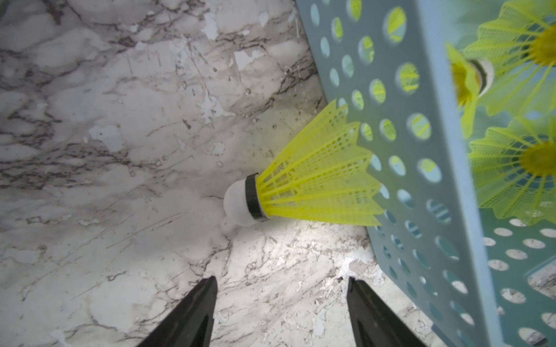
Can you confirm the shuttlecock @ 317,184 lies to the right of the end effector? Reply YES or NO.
YES
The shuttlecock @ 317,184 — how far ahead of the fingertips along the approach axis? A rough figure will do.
3 cm in the pointing direction.
